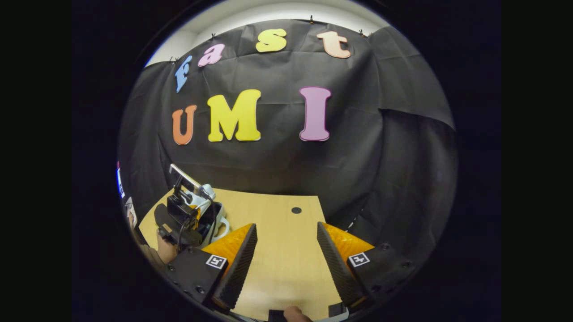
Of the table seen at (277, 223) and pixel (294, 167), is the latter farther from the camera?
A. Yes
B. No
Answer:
A
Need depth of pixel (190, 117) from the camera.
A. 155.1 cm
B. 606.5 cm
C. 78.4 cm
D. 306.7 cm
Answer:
C
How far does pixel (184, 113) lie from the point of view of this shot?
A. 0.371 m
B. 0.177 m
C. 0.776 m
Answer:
C
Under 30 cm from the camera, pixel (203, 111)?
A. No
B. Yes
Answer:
A
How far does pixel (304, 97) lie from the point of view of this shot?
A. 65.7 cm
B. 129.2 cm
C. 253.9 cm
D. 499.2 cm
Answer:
A
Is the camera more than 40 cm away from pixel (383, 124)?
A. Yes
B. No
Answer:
A
